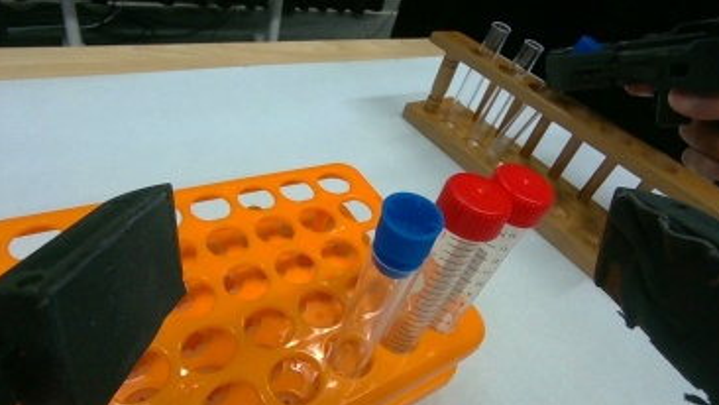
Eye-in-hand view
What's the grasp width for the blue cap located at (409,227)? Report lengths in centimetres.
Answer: 1.4
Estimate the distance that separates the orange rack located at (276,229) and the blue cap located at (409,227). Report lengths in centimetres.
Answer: 10.7
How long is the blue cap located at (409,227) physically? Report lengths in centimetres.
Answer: 2.3
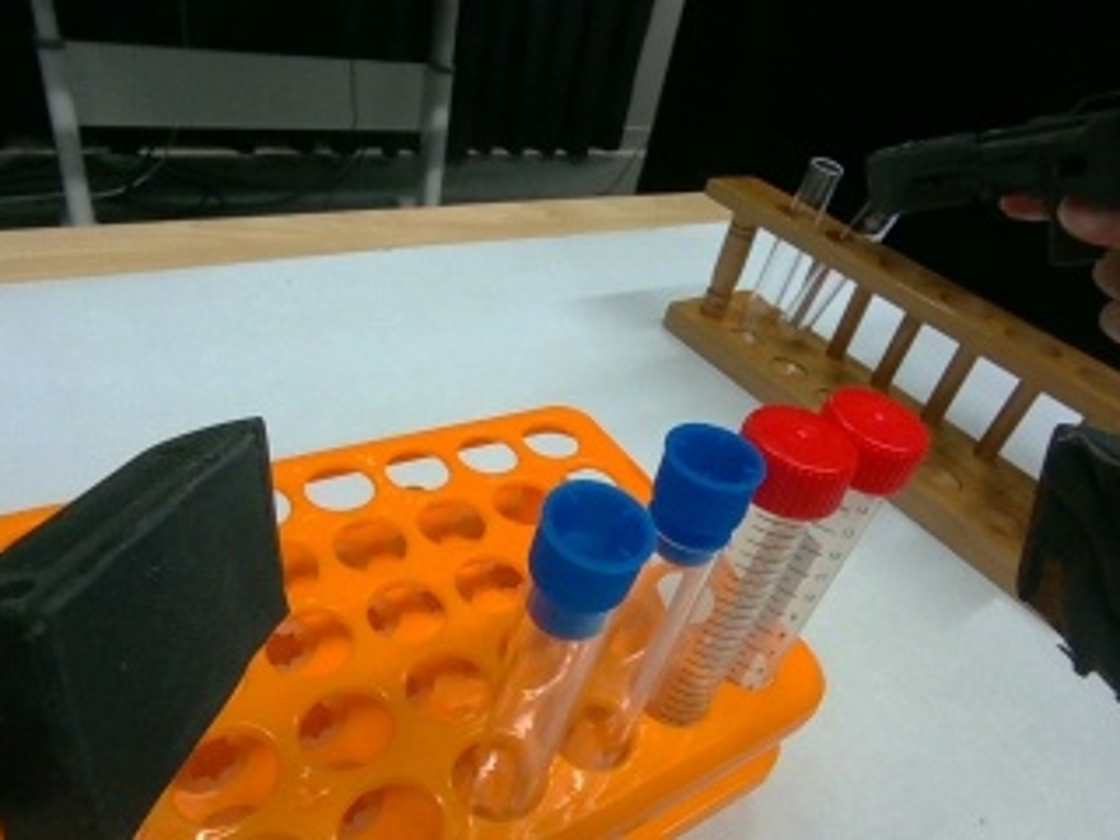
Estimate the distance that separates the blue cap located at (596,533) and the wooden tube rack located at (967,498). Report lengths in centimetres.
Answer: 27.4
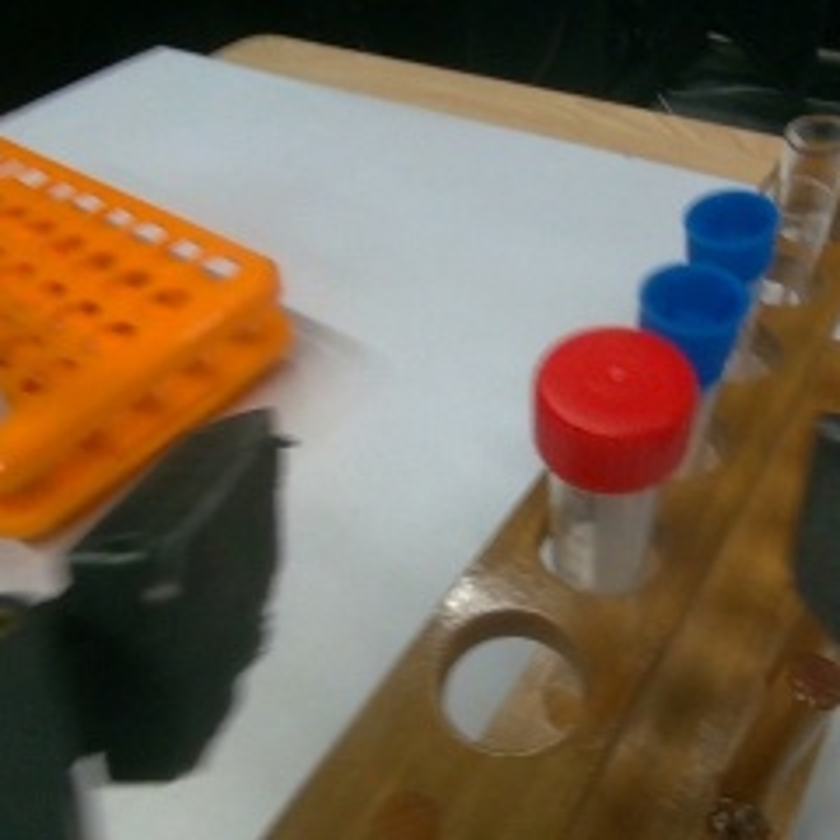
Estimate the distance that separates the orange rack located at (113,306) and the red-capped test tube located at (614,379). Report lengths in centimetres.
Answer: 22.1
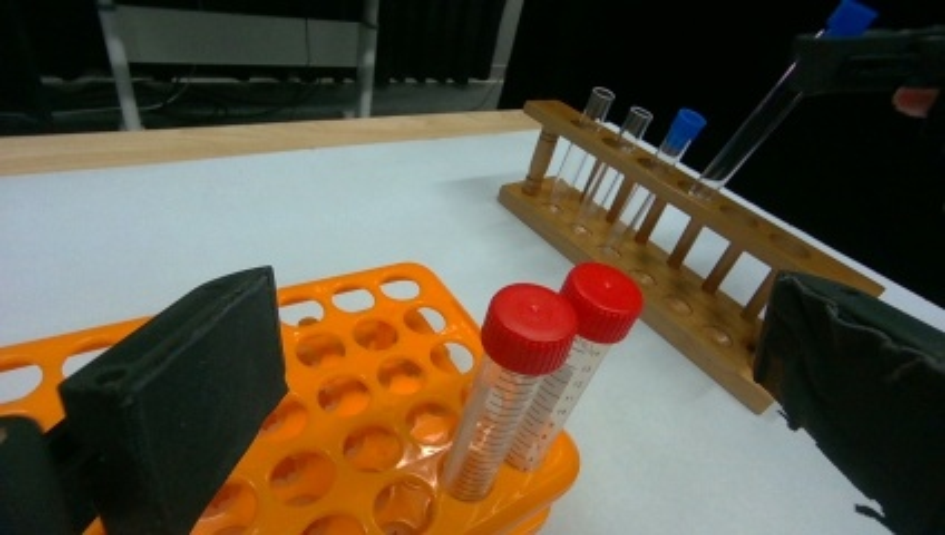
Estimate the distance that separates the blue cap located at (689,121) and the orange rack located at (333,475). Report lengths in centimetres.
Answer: 25.6
